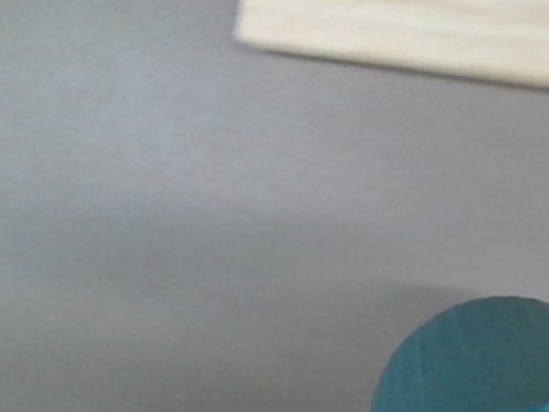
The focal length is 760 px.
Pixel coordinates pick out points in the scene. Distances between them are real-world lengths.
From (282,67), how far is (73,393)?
165mm

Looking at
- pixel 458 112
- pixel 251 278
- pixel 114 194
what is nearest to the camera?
pixel 458 112

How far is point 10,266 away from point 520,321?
0.25 meters

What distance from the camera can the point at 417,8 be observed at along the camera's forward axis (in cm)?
26.6

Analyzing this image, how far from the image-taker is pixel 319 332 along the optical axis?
296 millimetres

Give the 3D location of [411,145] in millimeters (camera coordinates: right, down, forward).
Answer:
(51, -23, 281)

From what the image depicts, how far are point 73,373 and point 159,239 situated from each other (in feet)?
0.24

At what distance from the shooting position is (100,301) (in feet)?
1.09

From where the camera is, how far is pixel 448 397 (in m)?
0.14

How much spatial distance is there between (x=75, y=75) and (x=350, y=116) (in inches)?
4.78

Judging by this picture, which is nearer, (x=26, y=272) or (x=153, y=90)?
(x=153, y=90)

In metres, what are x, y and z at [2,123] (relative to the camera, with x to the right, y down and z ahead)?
(-0.114, -0.034, 0.351)

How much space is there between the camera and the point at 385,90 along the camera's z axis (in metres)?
0.28

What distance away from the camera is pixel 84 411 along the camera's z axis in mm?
336

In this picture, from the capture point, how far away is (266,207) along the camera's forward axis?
0.998 feet

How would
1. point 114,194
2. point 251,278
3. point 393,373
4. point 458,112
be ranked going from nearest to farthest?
point 393,373
point 458,112
point 251,278
point 114,194

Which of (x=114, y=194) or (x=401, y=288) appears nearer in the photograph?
(x=401, y=288)

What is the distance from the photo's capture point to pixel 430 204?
0.28 meters

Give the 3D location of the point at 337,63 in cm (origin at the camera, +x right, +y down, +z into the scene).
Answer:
(2.5, -5.4, 29.2)

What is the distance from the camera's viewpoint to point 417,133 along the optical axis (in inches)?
11.04

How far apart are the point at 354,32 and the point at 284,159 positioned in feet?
0.18

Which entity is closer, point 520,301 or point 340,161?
point 520,301

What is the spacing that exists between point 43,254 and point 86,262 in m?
0.02
